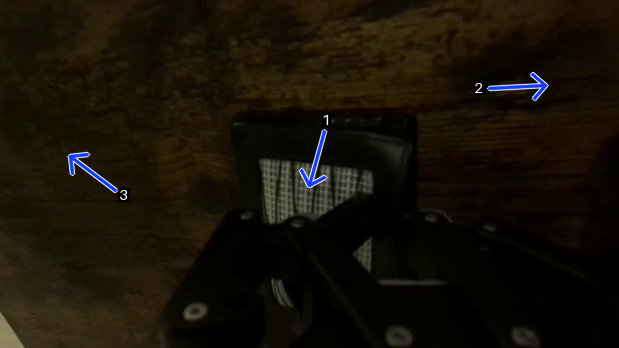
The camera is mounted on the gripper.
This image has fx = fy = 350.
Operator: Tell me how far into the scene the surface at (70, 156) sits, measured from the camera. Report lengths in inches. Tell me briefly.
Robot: I'd estimate 9.0 in.
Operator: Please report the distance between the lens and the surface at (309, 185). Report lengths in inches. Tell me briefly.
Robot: About 6.6 in.
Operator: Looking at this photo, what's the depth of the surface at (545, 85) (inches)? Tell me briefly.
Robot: About 5.5 in.
